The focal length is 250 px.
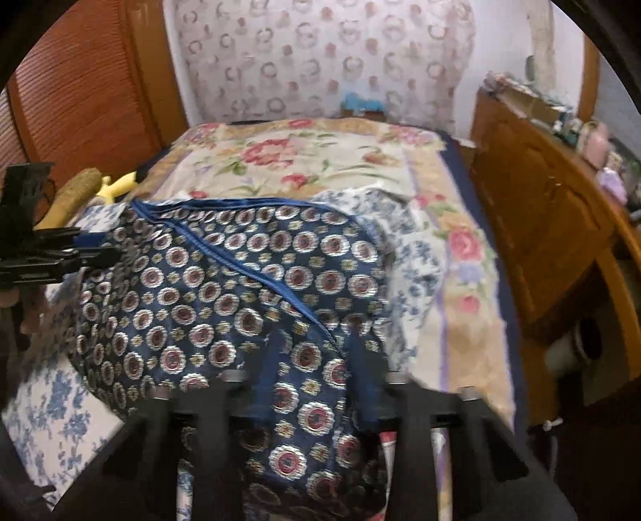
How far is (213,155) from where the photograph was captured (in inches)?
39.75

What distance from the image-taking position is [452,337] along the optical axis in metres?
0.406

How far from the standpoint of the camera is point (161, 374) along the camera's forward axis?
0.400ft

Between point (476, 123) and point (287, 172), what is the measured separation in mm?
1618

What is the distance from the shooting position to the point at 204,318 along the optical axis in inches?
5.92

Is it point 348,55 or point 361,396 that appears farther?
point 348,55

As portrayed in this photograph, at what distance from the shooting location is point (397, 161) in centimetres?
85.4

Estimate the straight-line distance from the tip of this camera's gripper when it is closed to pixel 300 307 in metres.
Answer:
0.023

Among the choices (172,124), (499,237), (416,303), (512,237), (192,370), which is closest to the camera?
(192,370)

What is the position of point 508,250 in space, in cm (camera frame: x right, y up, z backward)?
(107.9, 8.6, -105.0)

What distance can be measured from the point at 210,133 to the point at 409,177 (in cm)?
106.9

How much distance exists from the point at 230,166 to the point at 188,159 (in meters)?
0.288

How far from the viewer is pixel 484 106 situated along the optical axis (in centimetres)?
115.2

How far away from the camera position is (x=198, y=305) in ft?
0.512

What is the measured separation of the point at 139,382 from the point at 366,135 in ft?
3.882

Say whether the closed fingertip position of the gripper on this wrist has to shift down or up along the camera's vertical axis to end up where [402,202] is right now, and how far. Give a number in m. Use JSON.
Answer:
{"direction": "up", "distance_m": 0.211}

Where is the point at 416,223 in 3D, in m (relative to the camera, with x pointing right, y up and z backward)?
(0.257, 0.107, -0.577)

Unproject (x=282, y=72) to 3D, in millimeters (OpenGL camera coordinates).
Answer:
(-237, 1470, -1449)

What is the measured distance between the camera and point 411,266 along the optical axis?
0.476 metres

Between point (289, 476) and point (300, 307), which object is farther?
point (300, 307)

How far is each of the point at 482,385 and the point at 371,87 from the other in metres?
1.884

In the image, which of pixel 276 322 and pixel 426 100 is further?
pixel 426 100

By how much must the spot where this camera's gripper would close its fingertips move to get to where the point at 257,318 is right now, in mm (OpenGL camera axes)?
(-36, 4, -19)

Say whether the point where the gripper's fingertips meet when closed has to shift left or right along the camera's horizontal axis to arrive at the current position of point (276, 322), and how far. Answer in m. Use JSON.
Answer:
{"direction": "left", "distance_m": 0.024}

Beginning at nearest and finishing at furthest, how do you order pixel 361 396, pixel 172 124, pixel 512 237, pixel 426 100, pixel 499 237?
pixel 361 396 < pixel 512 237 < pixel 499 237 < pixel 426 100 < pixel 172 124

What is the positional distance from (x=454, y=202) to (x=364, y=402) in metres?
0.781

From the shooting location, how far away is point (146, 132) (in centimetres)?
97.3
